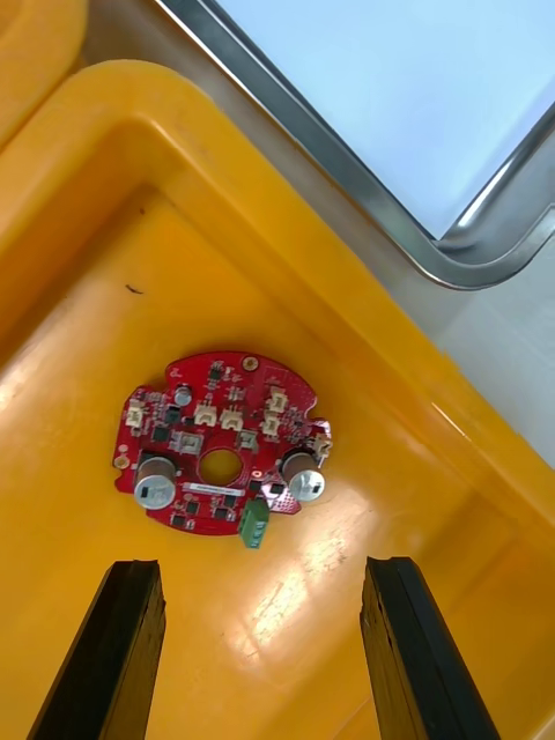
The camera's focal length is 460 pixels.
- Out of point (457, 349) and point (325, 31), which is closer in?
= point (325, 31)
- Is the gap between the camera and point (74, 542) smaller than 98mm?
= nope
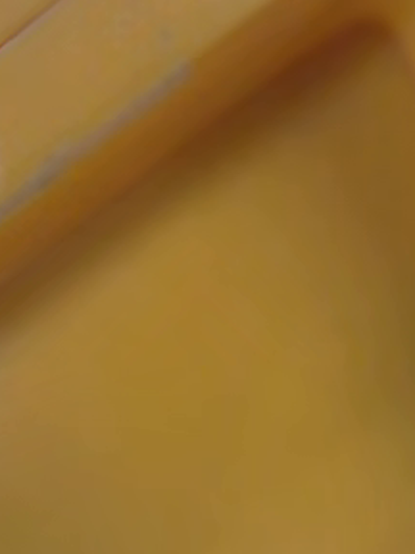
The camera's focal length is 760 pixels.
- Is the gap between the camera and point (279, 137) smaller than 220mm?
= yep
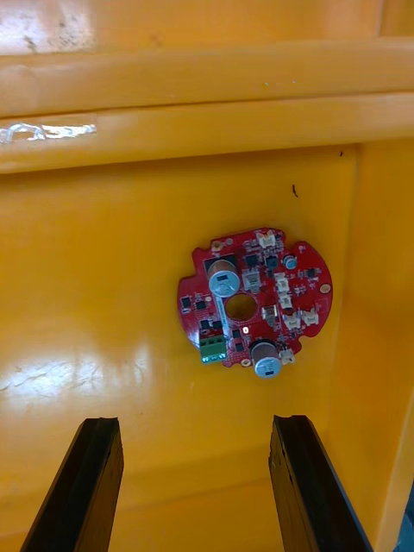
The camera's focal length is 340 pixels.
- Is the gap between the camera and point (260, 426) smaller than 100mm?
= nope
